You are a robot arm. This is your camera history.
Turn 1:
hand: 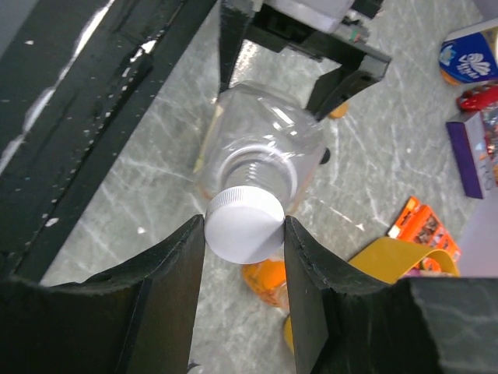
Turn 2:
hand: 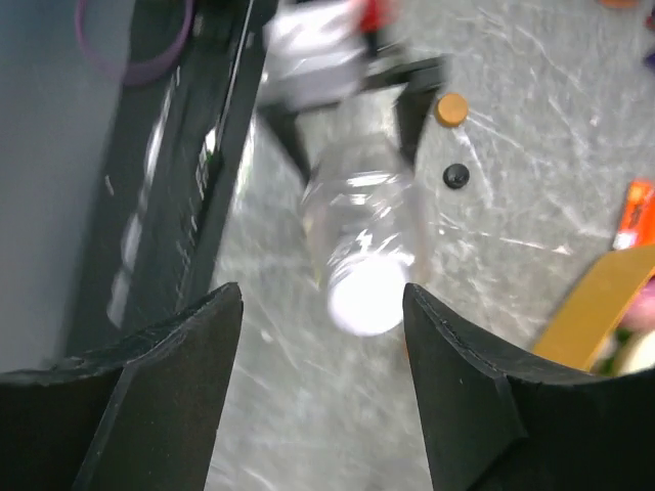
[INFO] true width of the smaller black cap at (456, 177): 3.3 cm
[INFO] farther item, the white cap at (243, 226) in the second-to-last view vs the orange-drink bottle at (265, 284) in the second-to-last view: The orange-drink bottle
